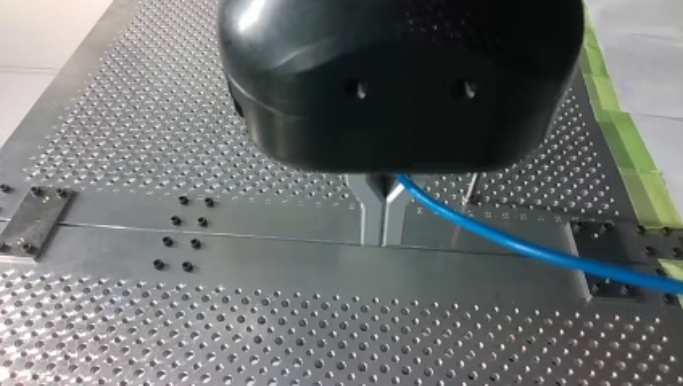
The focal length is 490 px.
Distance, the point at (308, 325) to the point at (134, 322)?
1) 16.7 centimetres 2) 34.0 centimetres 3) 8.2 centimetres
1)
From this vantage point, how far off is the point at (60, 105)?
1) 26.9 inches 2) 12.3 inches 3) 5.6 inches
1)
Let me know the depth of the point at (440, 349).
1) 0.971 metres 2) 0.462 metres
2)
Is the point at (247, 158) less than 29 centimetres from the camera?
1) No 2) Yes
1)
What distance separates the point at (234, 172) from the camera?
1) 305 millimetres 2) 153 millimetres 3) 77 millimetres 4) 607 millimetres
4)
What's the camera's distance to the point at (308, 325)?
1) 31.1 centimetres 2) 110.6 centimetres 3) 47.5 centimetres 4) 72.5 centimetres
3)
